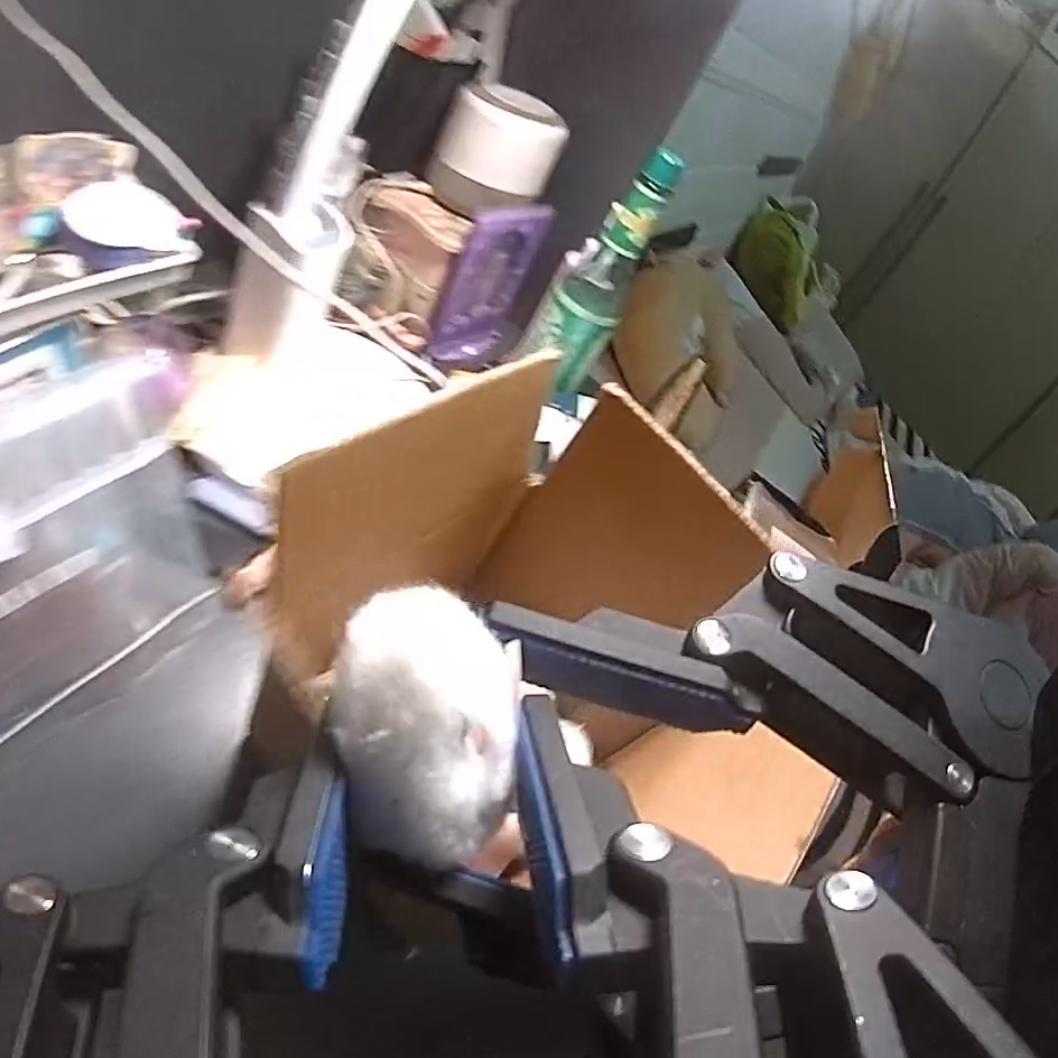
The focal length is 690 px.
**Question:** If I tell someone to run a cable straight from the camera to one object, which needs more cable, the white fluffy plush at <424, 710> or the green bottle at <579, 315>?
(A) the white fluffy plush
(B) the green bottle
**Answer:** B

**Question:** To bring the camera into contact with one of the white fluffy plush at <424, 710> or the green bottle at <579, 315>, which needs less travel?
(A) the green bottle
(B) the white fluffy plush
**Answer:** B

